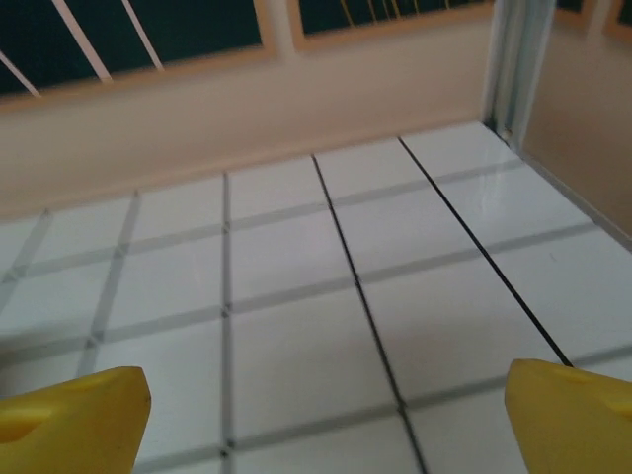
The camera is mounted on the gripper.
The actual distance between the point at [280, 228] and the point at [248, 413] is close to 16.4 cm.
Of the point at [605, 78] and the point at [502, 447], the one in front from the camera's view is the point at [502, 447].
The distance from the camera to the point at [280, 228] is 34.6 cm.
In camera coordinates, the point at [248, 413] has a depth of 22.7 cm.
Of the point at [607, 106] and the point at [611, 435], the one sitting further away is the point at [607, 106].
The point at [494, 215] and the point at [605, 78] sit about 15.8 cm from each other.
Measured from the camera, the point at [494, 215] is 32.2 cm away.
